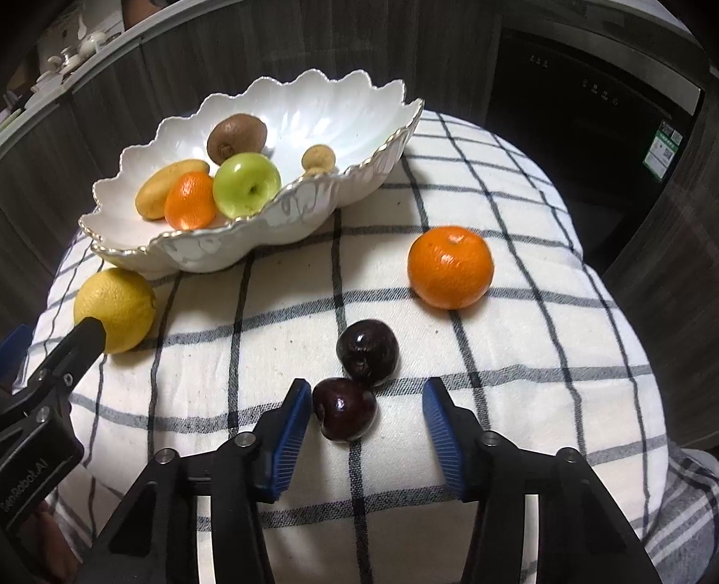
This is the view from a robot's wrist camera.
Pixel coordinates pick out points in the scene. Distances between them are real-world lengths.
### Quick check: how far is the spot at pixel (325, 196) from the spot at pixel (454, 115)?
83.6 centimetres

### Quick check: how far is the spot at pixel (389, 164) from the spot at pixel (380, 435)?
14.2 centimetres

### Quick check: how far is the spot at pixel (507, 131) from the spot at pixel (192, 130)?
72.7 centimetres

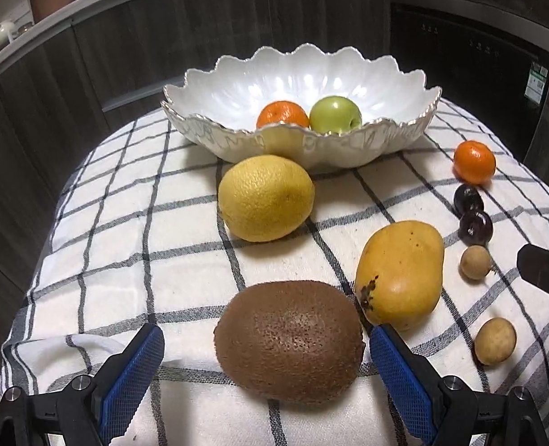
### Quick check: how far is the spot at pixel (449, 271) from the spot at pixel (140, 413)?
20.4 centimetres

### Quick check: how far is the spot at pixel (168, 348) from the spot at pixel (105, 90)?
89.7 centimetres

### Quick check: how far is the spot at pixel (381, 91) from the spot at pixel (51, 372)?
42.7 centimetres

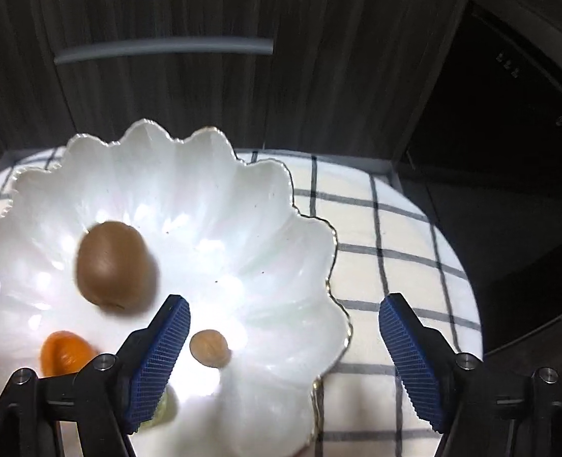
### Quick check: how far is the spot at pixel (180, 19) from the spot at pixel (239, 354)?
67.4 centimetres

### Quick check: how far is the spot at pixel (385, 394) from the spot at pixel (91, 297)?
22.5 centimetres

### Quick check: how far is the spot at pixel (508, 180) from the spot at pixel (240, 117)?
64.9 centimetres

